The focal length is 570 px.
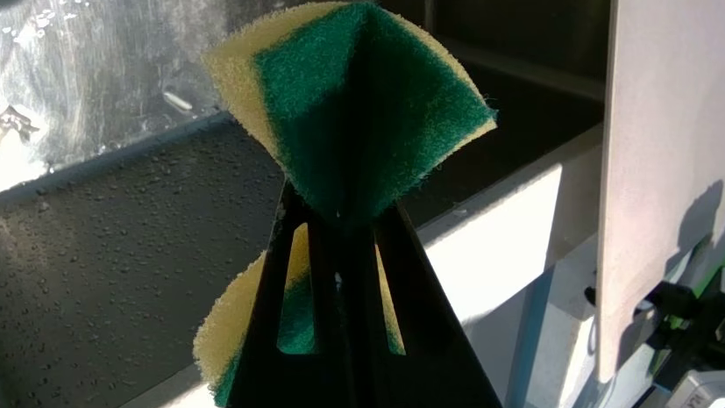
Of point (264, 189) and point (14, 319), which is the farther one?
point (264, 189)

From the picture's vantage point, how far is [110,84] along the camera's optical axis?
1.214 feet

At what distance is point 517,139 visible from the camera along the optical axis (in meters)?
0.437

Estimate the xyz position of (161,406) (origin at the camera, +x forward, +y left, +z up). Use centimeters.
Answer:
(23.7, 8.7, -8.8)

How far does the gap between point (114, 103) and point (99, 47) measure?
3.8 cm

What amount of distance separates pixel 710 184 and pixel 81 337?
0.510m

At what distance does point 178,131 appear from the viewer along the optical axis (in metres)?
0.417

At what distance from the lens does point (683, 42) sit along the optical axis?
0.402m

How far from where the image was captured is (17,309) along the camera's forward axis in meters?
0.271

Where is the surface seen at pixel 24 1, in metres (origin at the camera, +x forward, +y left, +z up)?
(0.319, 0.204, 0.123)

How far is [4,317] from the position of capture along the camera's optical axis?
0.265 metres

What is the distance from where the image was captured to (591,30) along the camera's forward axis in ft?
1.578

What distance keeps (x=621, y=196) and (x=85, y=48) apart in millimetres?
366

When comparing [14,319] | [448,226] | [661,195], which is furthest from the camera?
[661,195]

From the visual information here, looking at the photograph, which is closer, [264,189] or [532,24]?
[264,189]

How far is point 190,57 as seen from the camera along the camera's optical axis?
40.9 cm

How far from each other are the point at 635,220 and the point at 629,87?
10.7cm
